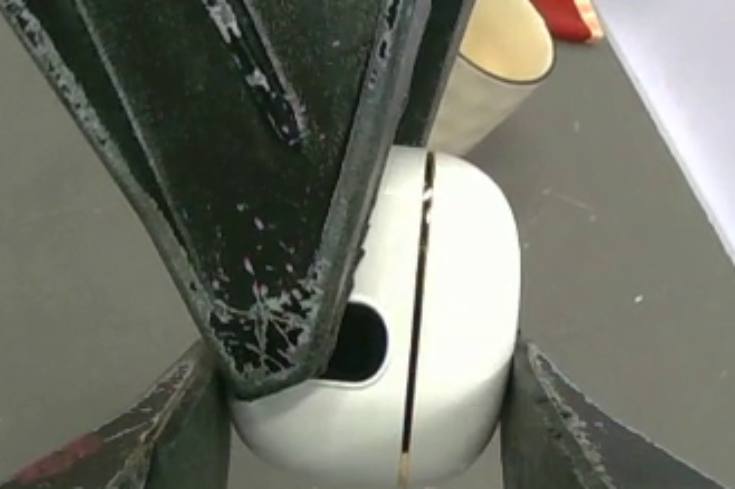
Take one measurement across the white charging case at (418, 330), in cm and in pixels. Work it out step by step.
Real span: about 5.1 cm
Opposite edges: (326, 481), (502, 196)
Span in pixels = sqrt((502 - 326)^2 + (481 - 196)^2) = 335 px
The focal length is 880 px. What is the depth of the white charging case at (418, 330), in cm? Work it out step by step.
Depth = focal length * real span / span in pixels = 880 * 5.1 / 335 = 13.4 cm
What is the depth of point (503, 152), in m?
0.574
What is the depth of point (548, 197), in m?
0.575
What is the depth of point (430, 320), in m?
0.123
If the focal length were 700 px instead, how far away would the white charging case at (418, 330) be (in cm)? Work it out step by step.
Depth = focal length * real span / span in pixels = 700 * 5.1 / 335 = 10.7 cm
